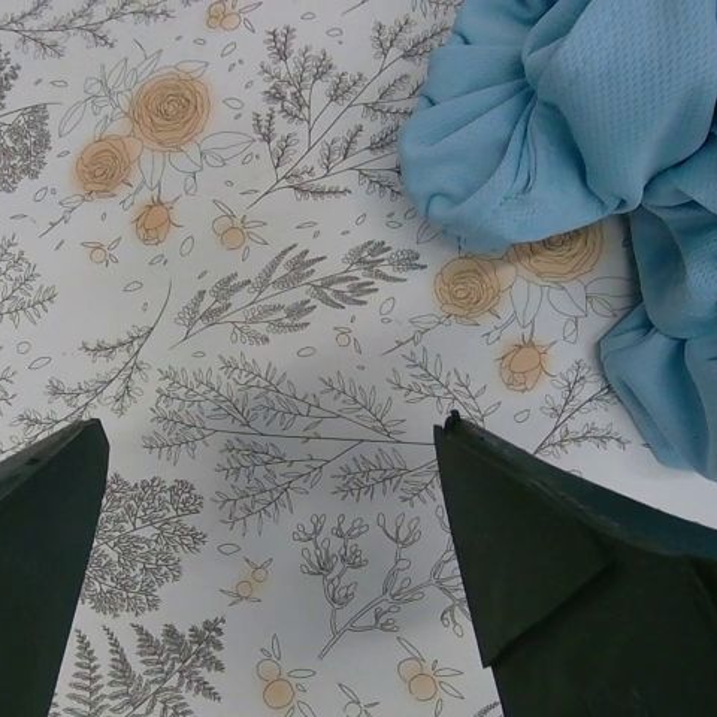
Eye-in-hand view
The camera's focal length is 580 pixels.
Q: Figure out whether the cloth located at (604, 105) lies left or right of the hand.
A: right
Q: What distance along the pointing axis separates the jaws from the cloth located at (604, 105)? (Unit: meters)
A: 0.078
